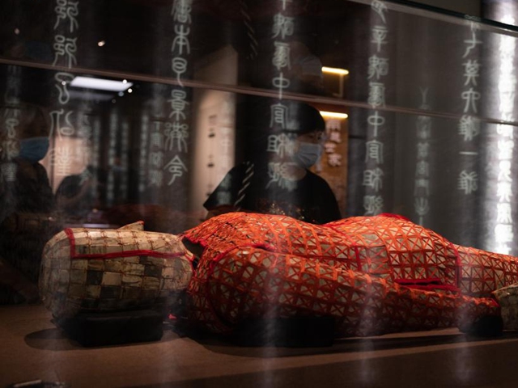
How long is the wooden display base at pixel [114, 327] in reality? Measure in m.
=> 0.25
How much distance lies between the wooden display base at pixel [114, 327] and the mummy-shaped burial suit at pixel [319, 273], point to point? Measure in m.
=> 0.53
